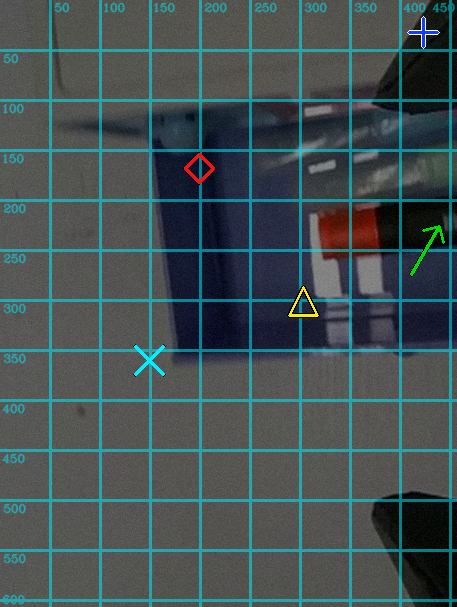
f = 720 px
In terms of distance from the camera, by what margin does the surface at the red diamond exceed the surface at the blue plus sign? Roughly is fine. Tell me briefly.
by 30 cm
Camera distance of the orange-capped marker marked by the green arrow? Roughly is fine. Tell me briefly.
Depth: 37 cm.
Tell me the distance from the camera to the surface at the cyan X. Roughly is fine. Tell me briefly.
Close to 45 cm.
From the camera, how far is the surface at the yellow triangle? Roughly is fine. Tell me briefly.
Maybe 41 cm.
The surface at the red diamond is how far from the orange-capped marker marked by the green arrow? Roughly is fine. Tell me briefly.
Looks like 14 cm.
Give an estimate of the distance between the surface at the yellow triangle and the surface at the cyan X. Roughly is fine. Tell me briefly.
Approximately 10 cm.
